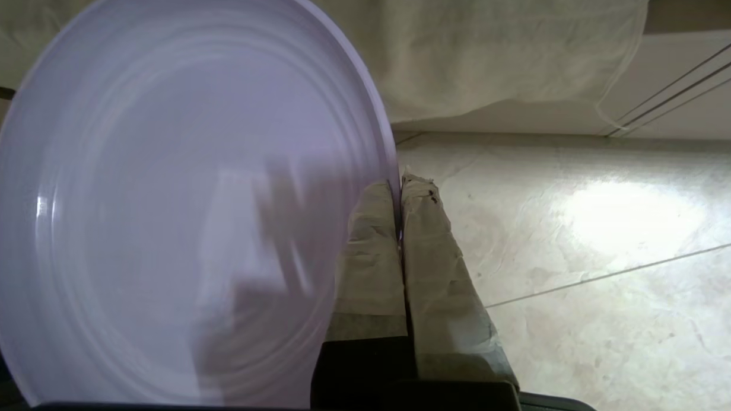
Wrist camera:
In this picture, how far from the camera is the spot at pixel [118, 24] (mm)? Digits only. 161
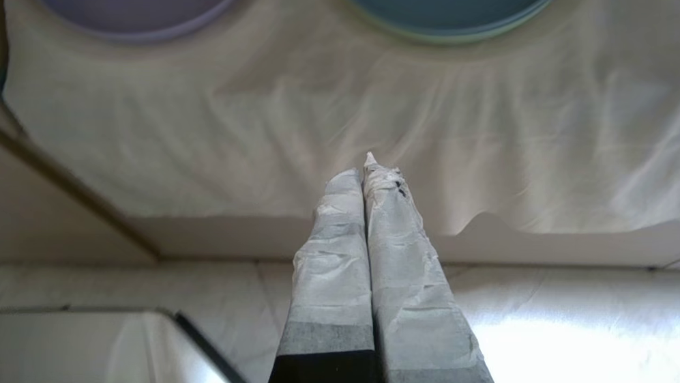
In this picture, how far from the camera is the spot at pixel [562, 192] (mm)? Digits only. 421
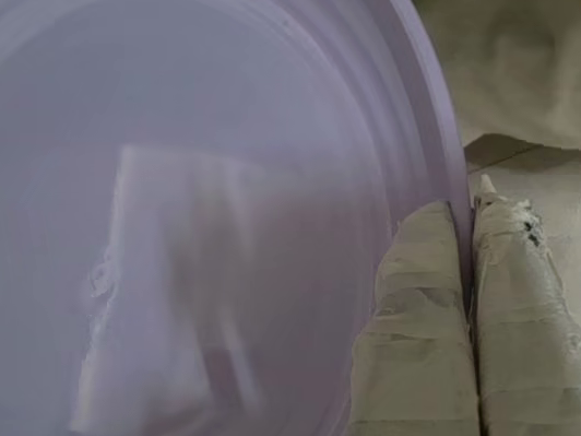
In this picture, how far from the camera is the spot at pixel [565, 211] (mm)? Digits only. 980
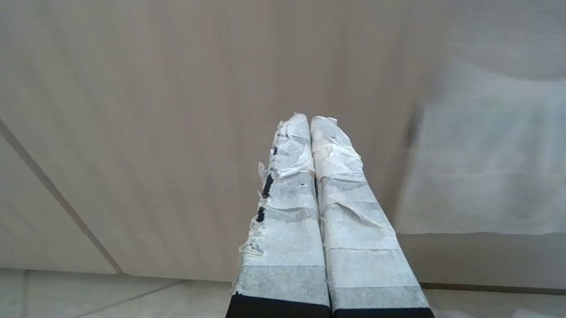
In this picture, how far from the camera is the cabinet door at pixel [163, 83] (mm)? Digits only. 329
